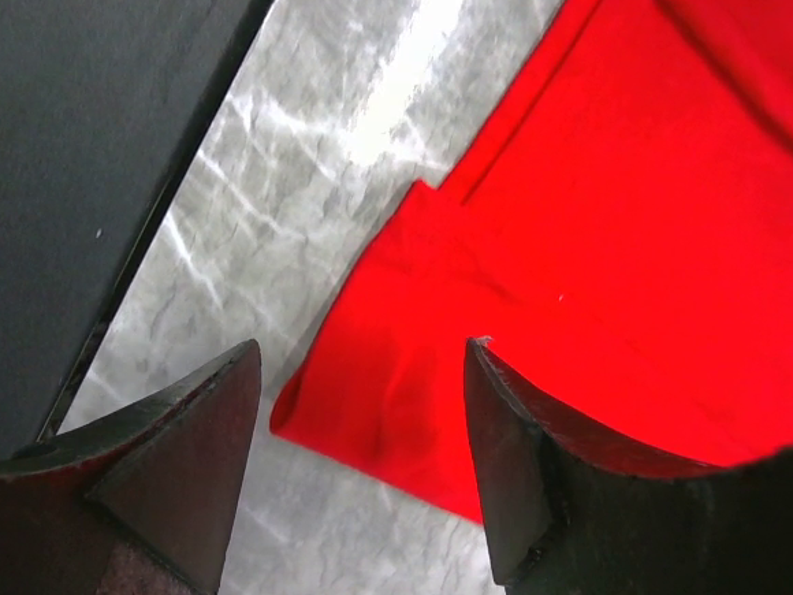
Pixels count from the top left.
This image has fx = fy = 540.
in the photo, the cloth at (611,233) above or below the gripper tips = above
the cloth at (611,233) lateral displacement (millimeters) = right by 94
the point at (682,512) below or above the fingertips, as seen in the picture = below
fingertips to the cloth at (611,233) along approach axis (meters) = 0.067
